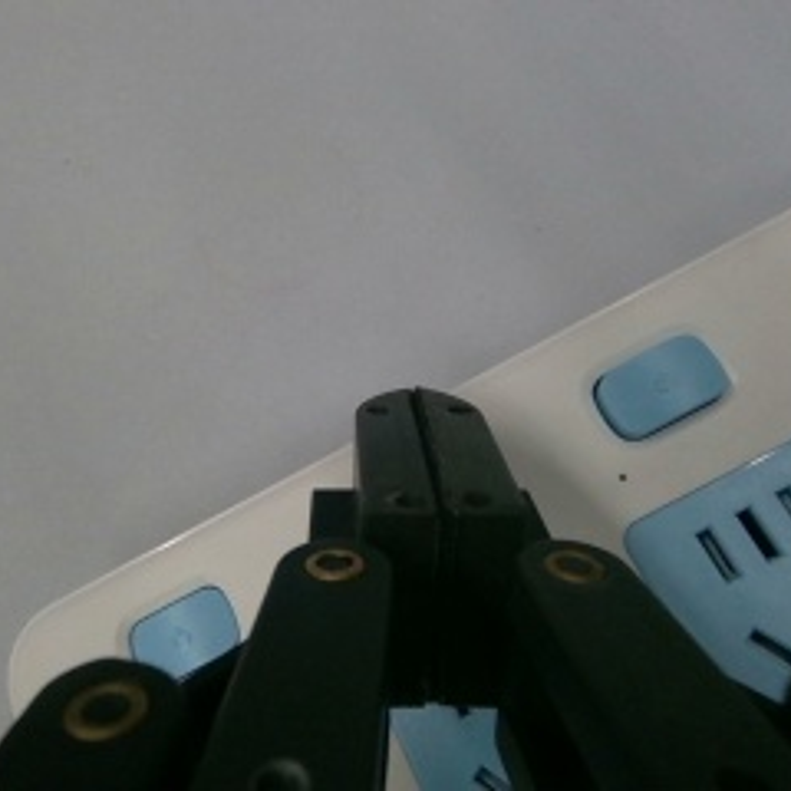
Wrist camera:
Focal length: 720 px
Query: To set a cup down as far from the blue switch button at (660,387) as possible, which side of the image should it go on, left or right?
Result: left
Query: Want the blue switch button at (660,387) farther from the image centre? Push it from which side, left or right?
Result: left
